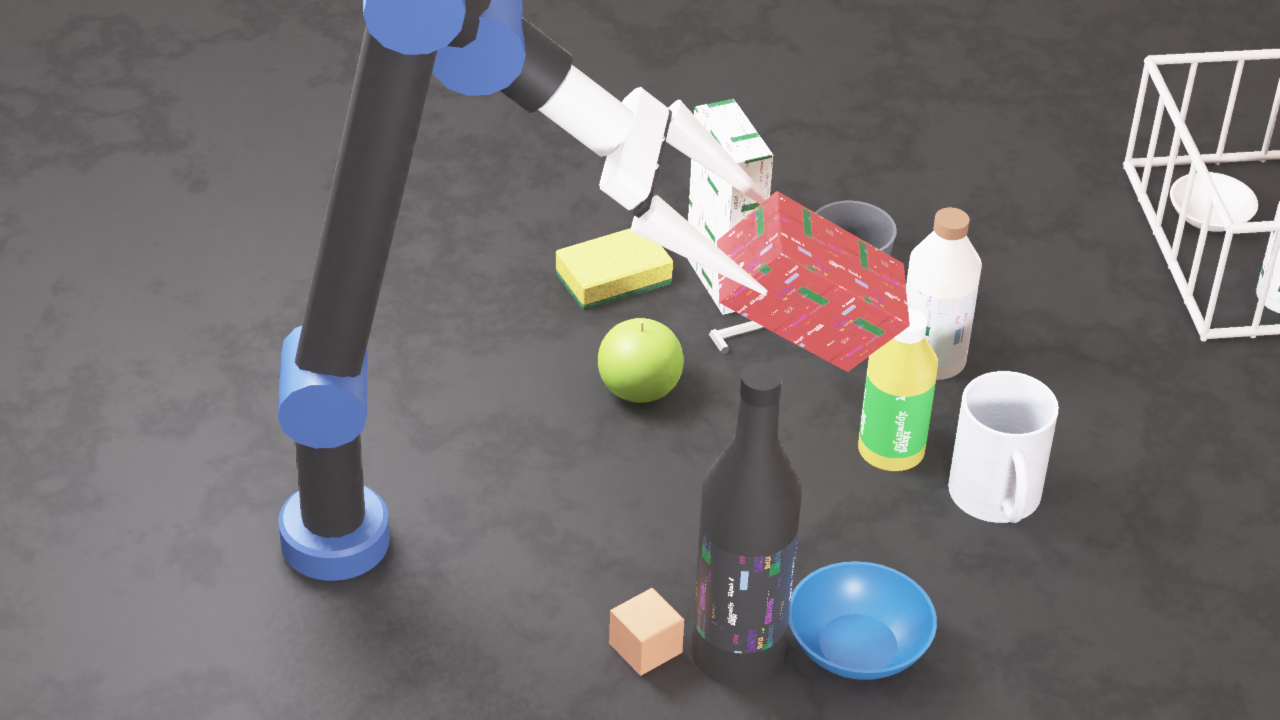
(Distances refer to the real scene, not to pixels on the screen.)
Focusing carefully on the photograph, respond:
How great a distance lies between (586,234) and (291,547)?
511 mm

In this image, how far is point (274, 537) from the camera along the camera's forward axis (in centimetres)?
208.2

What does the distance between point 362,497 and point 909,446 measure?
477 millimetres

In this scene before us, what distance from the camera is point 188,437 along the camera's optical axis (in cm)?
216.8

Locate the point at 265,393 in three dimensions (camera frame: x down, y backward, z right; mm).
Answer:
(30, -2213, -335)

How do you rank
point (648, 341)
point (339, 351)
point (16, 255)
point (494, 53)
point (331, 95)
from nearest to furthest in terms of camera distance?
point (494, 53), point (339, 351), point (648, 341), point (16, 255), point (331, 95)

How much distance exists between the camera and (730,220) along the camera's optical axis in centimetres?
223.6

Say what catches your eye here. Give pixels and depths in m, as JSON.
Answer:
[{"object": "hex key", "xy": [731, 333], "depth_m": 2.284}, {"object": "bowl", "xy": [862, 619], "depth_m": 2.028}]

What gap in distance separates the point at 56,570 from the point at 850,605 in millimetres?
657

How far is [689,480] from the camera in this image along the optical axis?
2.147m

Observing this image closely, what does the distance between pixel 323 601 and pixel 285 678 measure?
0.086 meters

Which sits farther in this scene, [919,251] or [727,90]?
[727,90]

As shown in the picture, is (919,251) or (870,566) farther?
(919,251)

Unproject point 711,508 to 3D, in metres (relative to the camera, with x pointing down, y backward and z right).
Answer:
(0.112, -1.864, 0.054)

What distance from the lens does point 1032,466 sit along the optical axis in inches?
82.02

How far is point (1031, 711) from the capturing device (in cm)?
196.6

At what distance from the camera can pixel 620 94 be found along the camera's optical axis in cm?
256.6

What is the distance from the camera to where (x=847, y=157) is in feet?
8.196
